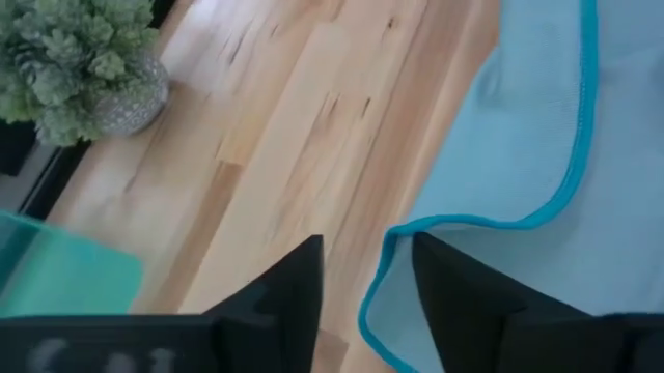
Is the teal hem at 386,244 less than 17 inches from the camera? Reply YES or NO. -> YES
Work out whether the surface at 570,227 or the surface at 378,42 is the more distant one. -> surface at 378,42
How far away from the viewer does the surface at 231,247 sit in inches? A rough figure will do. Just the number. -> 10
